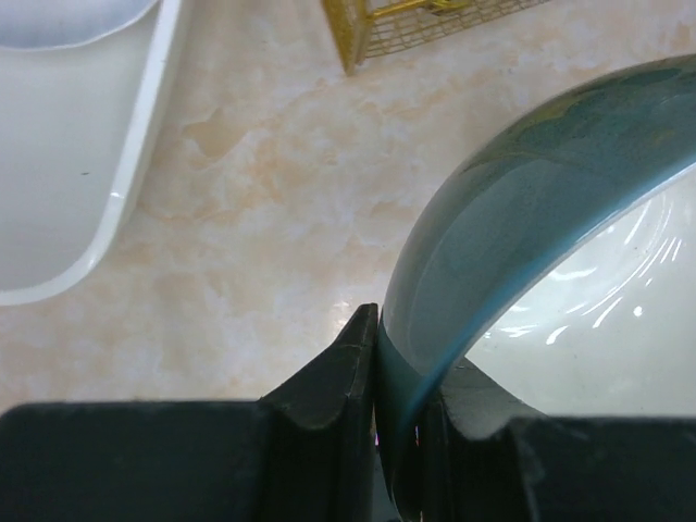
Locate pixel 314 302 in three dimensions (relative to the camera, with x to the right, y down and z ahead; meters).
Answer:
(-0.023, 0.030, 0.344)

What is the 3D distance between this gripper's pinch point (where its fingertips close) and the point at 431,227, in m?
0.050

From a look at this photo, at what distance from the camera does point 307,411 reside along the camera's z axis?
7.3 cm

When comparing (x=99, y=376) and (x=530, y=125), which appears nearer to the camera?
(x=530, y=125)

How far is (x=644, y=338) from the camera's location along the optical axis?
0.531 ft

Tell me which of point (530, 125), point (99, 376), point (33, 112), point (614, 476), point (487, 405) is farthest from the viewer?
point (99, 376)

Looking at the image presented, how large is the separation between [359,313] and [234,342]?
22.8 centimetres

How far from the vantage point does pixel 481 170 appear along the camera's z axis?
10.1 centimetres

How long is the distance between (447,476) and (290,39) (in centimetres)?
31.7

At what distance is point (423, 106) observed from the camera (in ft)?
1.077

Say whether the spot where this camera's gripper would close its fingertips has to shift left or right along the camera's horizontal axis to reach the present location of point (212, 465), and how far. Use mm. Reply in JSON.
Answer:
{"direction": "left", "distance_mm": 24}

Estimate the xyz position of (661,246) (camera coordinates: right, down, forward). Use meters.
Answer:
(0.113, -0.005, 0.157)

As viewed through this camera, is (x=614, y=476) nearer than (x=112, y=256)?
Yes

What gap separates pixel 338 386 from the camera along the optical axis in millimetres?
86

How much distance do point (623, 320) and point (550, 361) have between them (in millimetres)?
31

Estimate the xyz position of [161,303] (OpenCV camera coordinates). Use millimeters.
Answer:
(-128, 30, 339)

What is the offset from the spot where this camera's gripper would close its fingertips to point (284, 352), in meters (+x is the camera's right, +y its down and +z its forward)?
(-0.061, 0.047, 0.199)

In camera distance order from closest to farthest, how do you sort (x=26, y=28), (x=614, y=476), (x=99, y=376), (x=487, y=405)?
(x=614, y=476) < (x=487, y=405) < (x=26, y=28) < (x=99, y=376)

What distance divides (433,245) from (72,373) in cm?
33.0

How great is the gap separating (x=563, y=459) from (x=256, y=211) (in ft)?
1.038

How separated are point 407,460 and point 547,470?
0.215 ft

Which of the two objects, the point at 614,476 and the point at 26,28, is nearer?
the point at 614,476

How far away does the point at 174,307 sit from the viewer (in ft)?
1.116

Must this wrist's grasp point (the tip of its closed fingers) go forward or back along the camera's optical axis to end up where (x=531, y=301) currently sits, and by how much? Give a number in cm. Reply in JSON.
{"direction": "forward", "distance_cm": 2.2}

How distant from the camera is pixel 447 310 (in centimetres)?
8.6

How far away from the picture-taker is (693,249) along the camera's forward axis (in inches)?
6.00

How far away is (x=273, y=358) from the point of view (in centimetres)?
34.8
